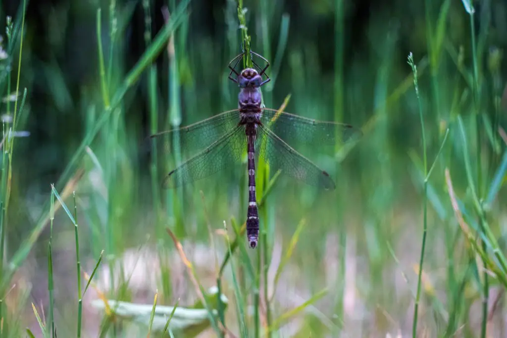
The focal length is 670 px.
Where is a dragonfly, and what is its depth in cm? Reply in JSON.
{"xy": [253, 140], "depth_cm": 23.1}
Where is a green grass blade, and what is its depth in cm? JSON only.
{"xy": [288, 253], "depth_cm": 21.0}
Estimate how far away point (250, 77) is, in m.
0.23
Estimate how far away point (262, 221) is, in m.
0.20
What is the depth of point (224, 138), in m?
0.24
